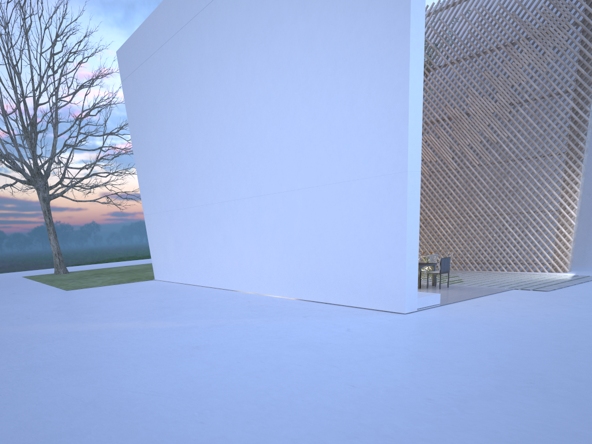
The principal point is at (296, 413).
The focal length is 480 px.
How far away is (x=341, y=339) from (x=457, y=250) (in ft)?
18.1

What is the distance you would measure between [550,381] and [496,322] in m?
1.79

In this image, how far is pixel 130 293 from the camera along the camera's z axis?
870 centimetres

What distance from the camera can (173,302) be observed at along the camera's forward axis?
23.8 feet

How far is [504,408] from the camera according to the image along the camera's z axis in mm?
2533

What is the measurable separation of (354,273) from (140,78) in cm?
663

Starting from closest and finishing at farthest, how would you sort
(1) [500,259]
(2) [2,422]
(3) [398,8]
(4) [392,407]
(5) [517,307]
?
(4) [392,407], (2) [2,422], (3) [398,8], (5) [517,307], (1) [500,259]

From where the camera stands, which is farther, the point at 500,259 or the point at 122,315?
the point at 500,259

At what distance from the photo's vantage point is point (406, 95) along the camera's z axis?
4.42 meters

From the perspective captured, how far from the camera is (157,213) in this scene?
388 inches

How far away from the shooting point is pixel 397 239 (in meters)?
4.95

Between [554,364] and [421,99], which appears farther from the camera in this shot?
[421,99]

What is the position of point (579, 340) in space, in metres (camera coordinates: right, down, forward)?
(2.20, -0.56, 3.69)

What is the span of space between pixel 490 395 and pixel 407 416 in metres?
0.58

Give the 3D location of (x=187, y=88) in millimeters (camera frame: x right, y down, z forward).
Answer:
(-1720, -5160, 7550)

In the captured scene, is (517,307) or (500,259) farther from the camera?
(500,259)

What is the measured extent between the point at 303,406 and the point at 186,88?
23.9 feet

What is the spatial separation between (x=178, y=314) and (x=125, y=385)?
3.03m

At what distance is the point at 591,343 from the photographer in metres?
3.59

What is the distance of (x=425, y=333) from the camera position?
4.24 m

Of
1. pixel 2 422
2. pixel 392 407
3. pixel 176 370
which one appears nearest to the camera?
pixel 392 407

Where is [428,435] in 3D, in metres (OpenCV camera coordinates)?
(0.64, 0.10, 2.29)

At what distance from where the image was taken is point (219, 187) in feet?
24.8
